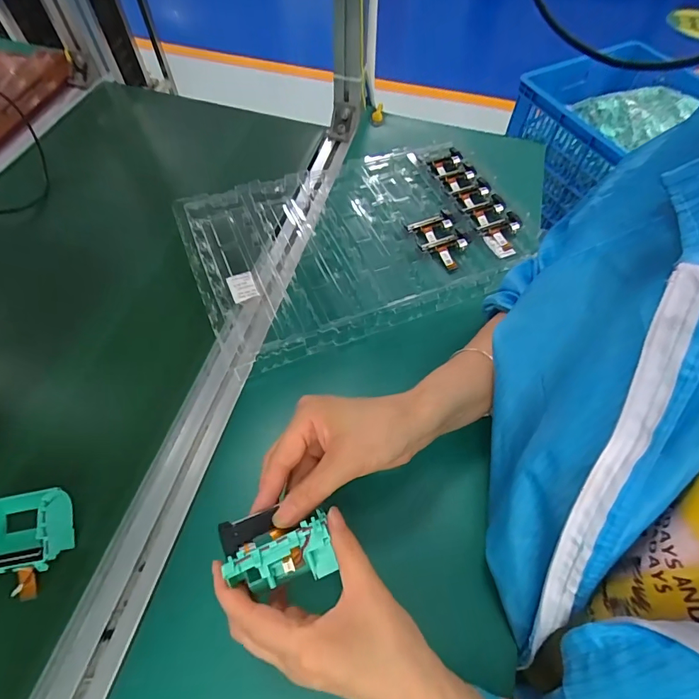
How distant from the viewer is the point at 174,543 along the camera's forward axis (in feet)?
1.221

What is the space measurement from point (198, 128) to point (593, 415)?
2.689 ft

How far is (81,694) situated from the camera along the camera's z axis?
322 mm

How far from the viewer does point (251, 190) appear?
563 mm

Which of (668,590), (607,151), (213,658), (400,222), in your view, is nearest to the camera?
(668,590)

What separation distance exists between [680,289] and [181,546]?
40.4cm

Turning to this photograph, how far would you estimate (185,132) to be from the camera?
2.605 ft

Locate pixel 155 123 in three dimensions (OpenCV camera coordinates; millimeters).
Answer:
(-353, -412, 779)

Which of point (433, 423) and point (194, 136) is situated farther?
point (194, 136)

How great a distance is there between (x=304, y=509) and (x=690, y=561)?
0.208 metres

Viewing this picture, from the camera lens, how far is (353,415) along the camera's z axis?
0.291 metres

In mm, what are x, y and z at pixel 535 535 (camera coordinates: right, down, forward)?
(127, 126, 278)

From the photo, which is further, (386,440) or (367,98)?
(367,98)

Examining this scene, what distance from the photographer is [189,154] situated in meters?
0.857

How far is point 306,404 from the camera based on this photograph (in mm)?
302

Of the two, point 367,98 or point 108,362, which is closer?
point 108,362

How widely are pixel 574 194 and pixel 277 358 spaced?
1159 millimetres

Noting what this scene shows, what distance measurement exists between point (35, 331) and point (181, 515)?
33.9cm

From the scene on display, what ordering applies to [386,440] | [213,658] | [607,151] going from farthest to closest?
[607,151], [213,658], [386,440]

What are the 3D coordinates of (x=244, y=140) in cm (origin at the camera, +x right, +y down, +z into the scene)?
(-19.8, -39.6, 80.4)

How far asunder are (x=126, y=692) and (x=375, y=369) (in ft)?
1.173

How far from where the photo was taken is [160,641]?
1.105 ft

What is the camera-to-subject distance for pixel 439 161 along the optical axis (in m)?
0.641
